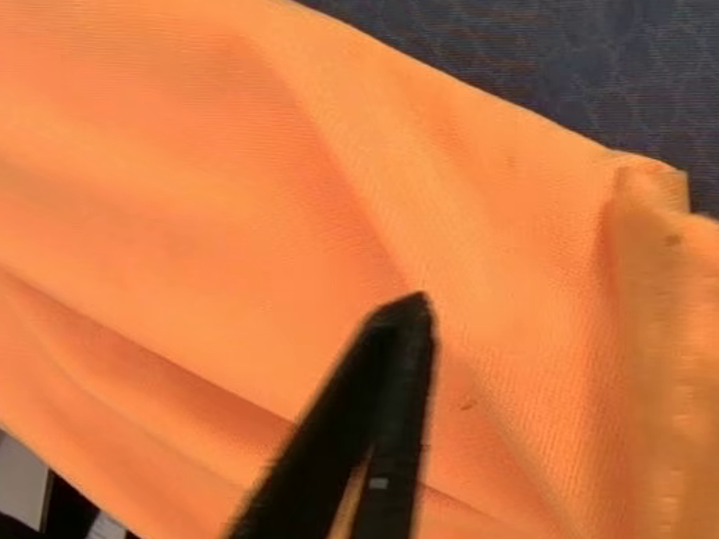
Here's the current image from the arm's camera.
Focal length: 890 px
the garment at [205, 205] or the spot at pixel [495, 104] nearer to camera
The spot at pixel [495, 104].
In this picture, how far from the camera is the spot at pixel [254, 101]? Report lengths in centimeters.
16.0 cm.
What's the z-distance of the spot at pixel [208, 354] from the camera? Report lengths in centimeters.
17.5 cm.
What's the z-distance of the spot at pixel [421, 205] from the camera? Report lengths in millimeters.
140 mm.
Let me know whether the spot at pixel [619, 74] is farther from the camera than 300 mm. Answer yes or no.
No.
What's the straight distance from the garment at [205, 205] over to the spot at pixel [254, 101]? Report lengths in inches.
0.9 in.
